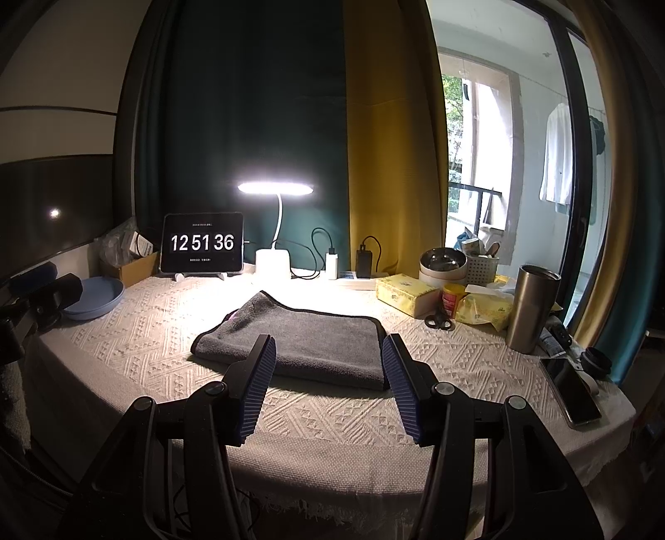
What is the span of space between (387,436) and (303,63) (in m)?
0.806

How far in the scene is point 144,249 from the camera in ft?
1.906

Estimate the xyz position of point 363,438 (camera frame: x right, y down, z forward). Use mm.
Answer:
(38, 185, 238)

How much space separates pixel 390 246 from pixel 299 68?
55.8 centimetres

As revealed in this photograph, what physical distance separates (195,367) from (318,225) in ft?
1.581

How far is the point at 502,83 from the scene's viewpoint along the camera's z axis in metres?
1.518

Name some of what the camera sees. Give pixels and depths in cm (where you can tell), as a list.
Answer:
- steel tumbler (532,306): 33.7 cm
- phone (572,390)

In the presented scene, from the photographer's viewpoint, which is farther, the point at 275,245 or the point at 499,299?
the point at 275,245

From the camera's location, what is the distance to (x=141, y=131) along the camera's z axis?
54.3 centimetres

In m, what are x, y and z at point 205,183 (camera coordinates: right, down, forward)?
(-0.374, -0.264, 0.674)

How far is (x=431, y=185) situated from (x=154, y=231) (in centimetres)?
84.0

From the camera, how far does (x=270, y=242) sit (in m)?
0.726

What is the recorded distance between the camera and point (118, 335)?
0.344m

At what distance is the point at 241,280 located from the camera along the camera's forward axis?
0.660 metres

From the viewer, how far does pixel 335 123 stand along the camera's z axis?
58.4cm

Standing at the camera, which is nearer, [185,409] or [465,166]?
[185,409]

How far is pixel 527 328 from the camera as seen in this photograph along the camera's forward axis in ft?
1.138

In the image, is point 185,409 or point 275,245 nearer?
point 185,409
